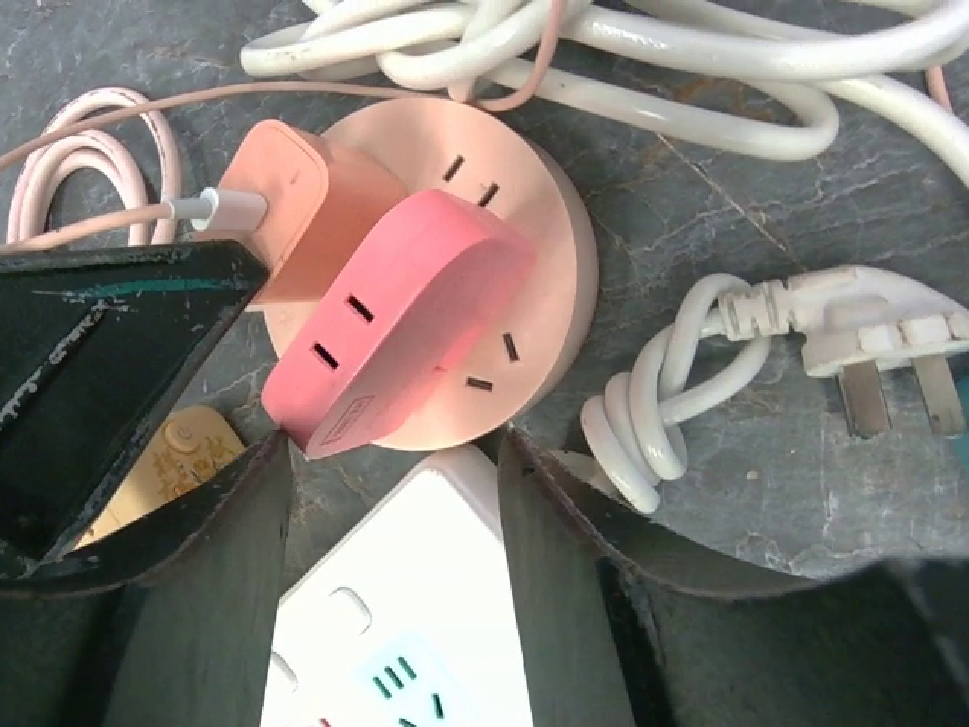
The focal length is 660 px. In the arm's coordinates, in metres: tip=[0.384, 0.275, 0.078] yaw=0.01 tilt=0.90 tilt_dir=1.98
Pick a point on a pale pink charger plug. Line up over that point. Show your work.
Pale pink charger plug: at (434, 273)
Spot straight below the gripper: (458, 417)
Gap right in the picture ≈ 0.017 m, ignoring height (the point only appears left of the landing spot because of the viewpoint)
Gap up in the picture ≈ 0.037 m
Picture right, in the arm's axes = (cos(yaw), sin(yaw)) = (cos(0.01), sin(0.01)) = (1.000, 0.010)
Picture up, in the arm's axes = (-sin(yaw), cos(yaw)) = (-0.010, 1.000)
Move = gap right * picture right + gap up * picture up = 0.017 * (1.000, 0.010) + 0.037 * (-0.010, 1.000) = (0.017, 0.037) m
Goal = tip + move = (0.384, 0.275) + (0.017, 0.037) = (0.401, 0.312) m
Length of the move = sqrt(0.017^2 + 0.037^2) = 0.041 m
Lined up before the move (within 0.02 m)? 0.041 >= 0.02, so no
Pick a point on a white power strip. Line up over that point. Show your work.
White power strip: at (393, 648)
Spot straight below the gripper: (458, 417)
Gap right in the picture ≈ -0.021 m
Gap up in the picture ≈ -0.073 m
Picture right, in the arm's axes = (cos(yaw), sin(yaw)) = (cos(0.01), sin(0.01)) = (1.000, 0.010)
Picture up, in the arm's axes = (-sin(yaw), cos(yaw)) = (-0.010, 1.000)
Move = gap right * picture right + gap up * picture up = -0.021 * (1.000, 0.010) + (-0.073) * (-0.010, 1.000) = (-0.020, -0.073) m
Goal = tip + move = (0.384, 0.275) + (-0.020, -0.073) = (0.364, 0.202) m
Length of the move = sqrt((-0.020)^2 + (-0.073)^2) = 0.076 m
Lined up before the move (within 0.02 m)? 0.076 >= 0.02, so no
